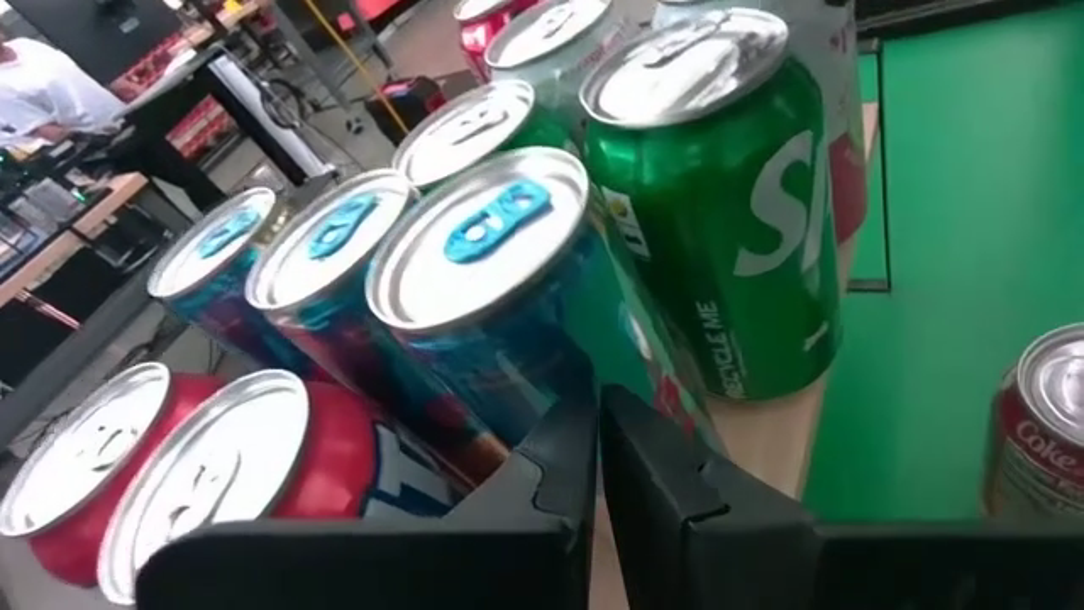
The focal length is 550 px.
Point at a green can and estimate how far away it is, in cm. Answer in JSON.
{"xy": [492, 121], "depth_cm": 17.0}
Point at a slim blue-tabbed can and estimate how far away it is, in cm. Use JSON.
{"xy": [495, 297], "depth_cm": 9.3}
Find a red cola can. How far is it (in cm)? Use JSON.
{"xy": [80, 468], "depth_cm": 14.2}
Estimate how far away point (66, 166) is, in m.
2.152
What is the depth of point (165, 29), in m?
2.602
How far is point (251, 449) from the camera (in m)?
0.116
